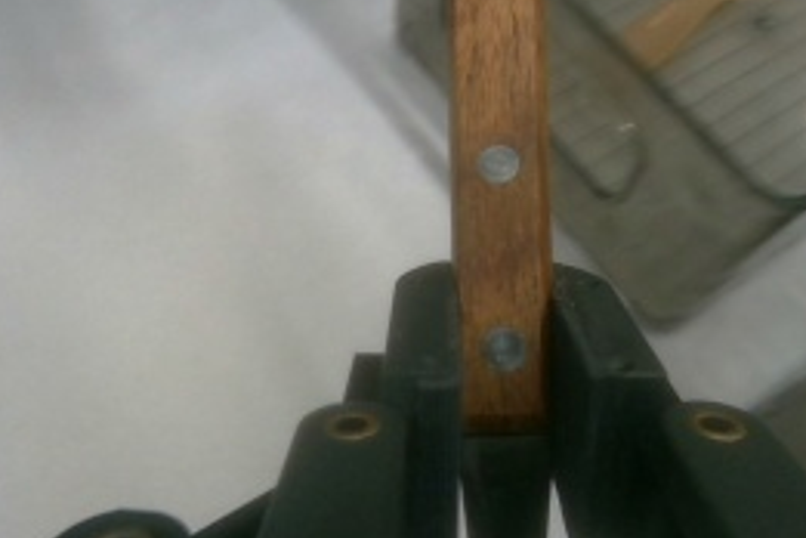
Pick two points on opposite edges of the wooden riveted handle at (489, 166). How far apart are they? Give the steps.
True size ≈ 1.1 cm
Edges: (451, 168), (544, 165)
Apparent size = sqrt((544 - 451)^2 + (168 - 165)^2) = 93 px
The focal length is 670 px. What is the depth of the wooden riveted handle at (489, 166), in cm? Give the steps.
Depth = focal length * true size / apparent size = 670 * 1.1 / 93 = 7.9 cm
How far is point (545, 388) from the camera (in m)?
0.083
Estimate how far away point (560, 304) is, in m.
0.083
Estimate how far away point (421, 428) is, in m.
0.071
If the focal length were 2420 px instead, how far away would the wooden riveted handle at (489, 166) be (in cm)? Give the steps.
Depth = focal length * true size / apparent size = 2420 * 1.1 / 93 = 28.6 cm
